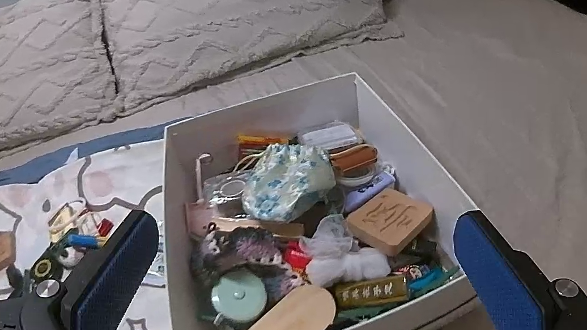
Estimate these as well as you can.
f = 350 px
the floral pouch aperture needed: 0.092 metres
more distant: the mint round case or the carved wooden block: The carved wooden block
closer: the floral pouch or the white box: The floral pouch
